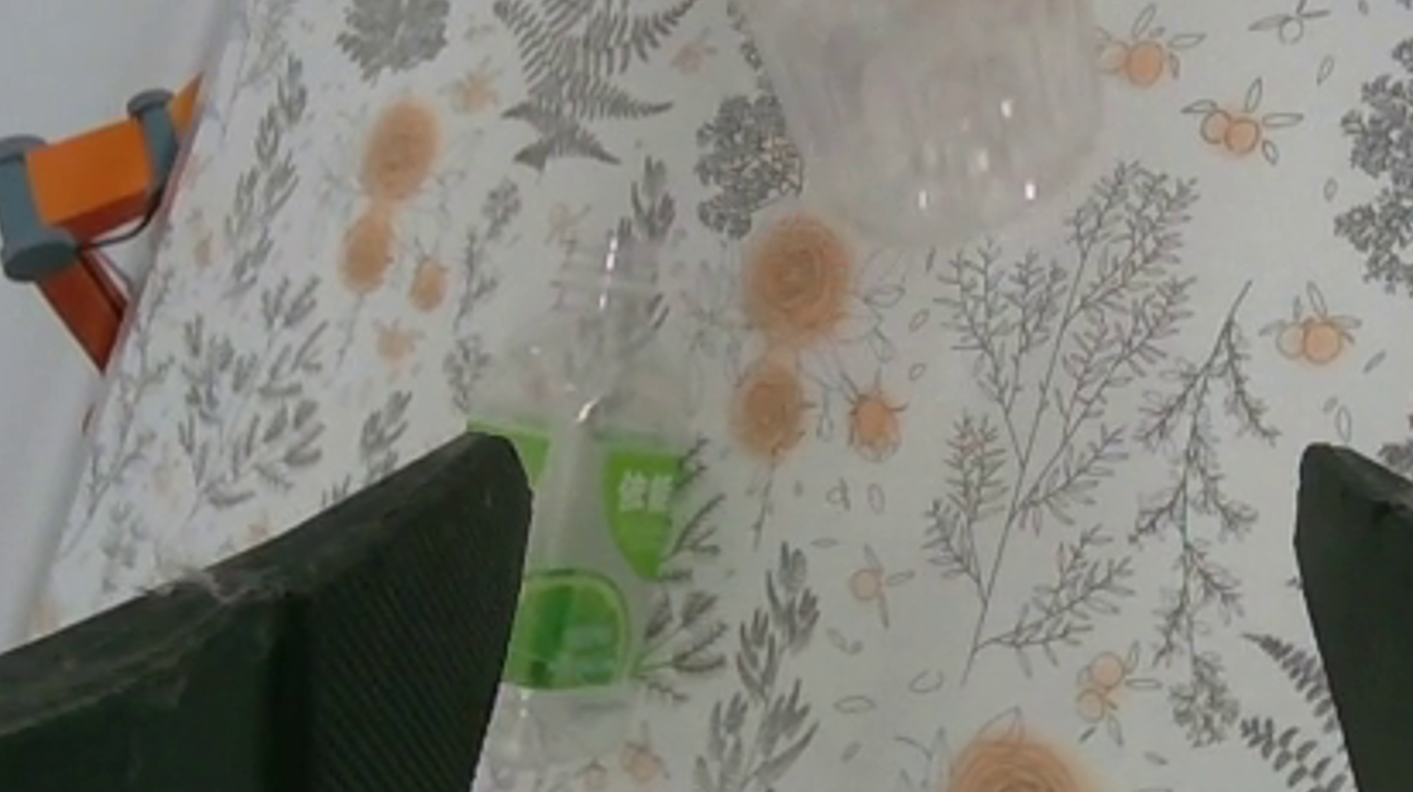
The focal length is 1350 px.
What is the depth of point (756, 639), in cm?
41.7
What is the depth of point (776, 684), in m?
0.411
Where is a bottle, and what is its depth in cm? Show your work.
Pixel: (581, 389)
Edges: (563, 275), (618, 742)
Apparent size = sqrt((618 - 563)^2 + (742 - 275)^2) = 470 px
Real size ≈ 16.0 cm
Distance = focal length * real size / apparent size = 1350 * 16.0 / 470 = 46.0 cm
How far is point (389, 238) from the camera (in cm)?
52.0
